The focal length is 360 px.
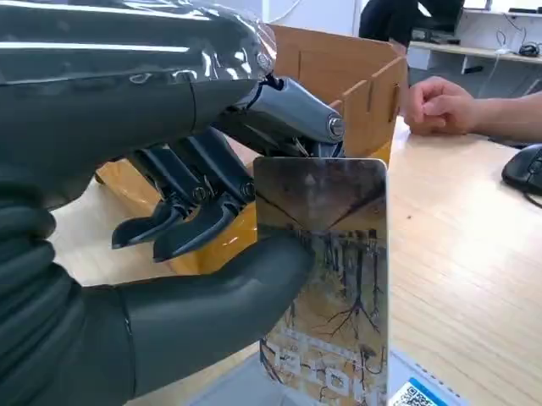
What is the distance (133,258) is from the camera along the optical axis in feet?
0.938

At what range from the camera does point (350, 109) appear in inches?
8.16

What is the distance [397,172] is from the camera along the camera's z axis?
394 millimetres

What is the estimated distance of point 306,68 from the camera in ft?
1.023

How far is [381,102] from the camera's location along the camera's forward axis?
0.237 metres

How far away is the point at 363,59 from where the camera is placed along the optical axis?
0.885 ft

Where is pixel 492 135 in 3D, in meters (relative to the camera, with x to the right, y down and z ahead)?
(0.347, -0.106, 0.532)

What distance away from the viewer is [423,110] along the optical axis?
0.485 metres

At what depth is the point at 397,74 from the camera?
0.240 metres

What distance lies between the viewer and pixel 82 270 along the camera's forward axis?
275 mm
